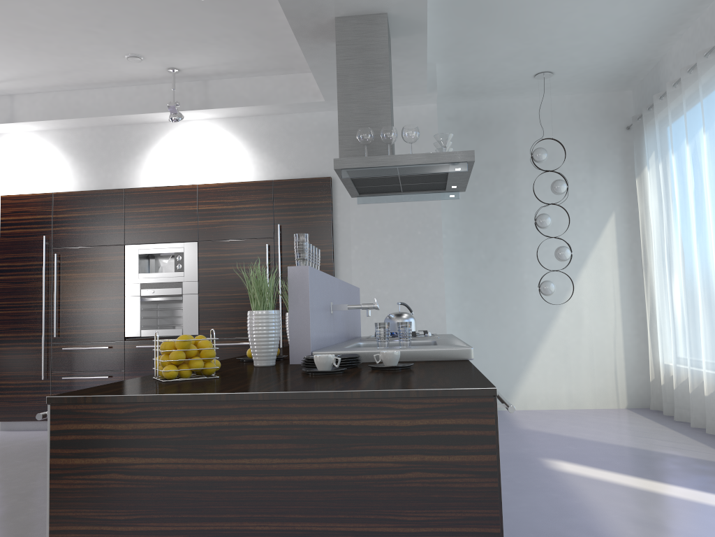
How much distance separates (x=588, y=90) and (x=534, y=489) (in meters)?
4.82

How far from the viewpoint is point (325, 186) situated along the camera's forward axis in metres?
6.28

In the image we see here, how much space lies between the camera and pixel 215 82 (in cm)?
625

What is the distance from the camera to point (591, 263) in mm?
6836

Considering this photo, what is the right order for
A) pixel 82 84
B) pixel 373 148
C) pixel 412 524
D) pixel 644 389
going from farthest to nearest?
pixel 644 389
pixel 82 84
pixel 373 148
pixel 412 524

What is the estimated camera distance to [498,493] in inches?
64.2

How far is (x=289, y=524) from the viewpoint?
1.68m

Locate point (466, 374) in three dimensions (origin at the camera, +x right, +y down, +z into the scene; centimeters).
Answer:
(36, 35, 206)

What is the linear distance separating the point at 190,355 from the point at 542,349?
5341 millimetres

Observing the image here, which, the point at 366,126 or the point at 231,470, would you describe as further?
the point at 366,126

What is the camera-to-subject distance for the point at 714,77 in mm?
4900

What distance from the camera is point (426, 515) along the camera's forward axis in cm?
165

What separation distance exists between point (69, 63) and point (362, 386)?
530 centimetres

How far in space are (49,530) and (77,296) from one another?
5.18 meters

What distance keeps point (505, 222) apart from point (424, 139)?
144 centimetres

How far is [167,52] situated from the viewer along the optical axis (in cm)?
558

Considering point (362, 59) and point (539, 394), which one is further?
point (539, 394)

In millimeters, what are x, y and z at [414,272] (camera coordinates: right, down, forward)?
(568, 38, 6181)

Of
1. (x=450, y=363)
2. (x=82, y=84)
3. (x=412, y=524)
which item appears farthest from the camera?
(x=82, y=84)

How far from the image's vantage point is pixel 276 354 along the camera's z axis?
2.76m

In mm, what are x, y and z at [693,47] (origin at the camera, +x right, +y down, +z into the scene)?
(2913, -1912, 5376)

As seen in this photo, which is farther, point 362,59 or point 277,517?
point 362,59

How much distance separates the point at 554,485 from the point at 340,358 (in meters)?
2.22
